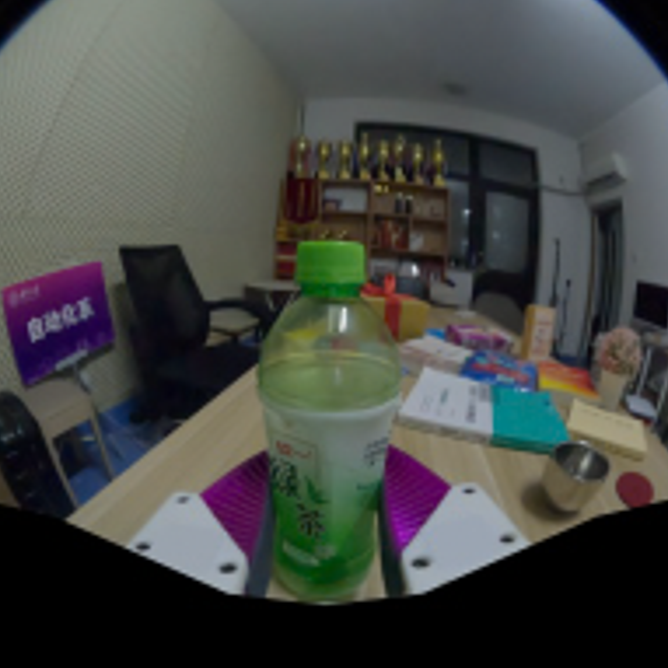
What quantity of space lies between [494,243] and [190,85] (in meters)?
3.221

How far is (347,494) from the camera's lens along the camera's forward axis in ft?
0.334

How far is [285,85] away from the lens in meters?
2.438

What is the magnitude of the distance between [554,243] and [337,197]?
2607 mm

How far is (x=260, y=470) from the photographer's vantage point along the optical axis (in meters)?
0.114

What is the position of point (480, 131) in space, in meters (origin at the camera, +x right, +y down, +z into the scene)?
(1.733, -2.344, 2.645)

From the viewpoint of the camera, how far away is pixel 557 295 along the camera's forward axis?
9.464 ft

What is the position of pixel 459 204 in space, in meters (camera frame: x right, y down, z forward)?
(1.380, -1.400, 2.916)

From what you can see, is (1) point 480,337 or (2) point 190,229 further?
(2) point 190,229

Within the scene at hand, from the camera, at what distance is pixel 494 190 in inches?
110.60

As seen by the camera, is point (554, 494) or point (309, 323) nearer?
point (309, 323)

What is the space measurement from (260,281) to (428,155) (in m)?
2.288

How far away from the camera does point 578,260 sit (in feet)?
8.991

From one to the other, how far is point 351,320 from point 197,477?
0.244m

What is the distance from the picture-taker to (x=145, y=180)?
1246 mm

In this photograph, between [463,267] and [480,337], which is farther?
[463,267]

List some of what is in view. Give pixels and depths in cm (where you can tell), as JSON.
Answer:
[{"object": "small metal cup", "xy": [575, 477]}, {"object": "black office chair", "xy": [166, 316], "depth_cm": 119.3}, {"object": "green cap", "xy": [334, 264], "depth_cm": 9.9}, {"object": "wooden table", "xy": [180, 463], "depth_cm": 26.0}, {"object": "green-tea bottle", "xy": [330, 410], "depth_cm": 9.1}, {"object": "purple sign", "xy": [61, 323]}]

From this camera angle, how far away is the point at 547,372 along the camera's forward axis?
573mm
